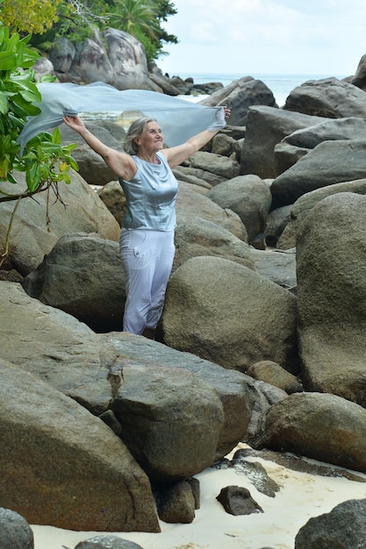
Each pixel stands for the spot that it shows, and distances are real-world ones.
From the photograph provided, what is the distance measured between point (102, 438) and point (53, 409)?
26 centimetres

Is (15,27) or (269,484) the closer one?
(269,484)

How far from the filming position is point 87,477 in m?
3.96

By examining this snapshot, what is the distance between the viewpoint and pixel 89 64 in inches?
1644

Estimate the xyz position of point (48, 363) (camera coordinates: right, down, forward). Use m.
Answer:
(-0.74, 0.49, 4.84)

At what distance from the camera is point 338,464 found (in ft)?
16.7

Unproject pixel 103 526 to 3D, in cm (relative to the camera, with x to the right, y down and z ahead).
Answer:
(-36, 115, 400)

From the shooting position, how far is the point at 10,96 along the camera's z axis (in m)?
5.33

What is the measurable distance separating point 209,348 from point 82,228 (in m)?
2.64

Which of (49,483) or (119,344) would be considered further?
(119,344)

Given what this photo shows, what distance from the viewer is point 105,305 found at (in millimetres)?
7086

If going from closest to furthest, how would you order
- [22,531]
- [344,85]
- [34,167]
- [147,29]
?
[22,531], [34,167], [344,85], [147,29]

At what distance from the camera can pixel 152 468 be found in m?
4.23

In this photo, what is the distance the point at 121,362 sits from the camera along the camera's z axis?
16.1 feet

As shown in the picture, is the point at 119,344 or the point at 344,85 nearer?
the point at 119,344

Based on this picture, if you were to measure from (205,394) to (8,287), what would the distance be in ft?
6.37

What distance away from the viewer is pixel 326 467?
506cm

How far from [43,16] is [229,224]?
6.18 metres

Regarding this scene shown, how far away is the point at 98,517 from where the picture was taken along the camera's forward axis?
3.99m

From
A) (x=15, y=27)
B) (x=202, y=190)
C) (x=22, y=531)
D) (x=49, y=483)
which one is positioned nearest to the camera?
(x=22, y=531)

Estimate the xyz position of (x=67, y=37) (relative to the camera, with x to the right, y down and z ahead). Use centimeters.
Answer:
(-531, -1087, 4019)

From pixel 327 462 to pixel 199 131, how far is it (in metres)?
3.37

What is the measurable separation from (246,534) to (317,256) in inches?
116
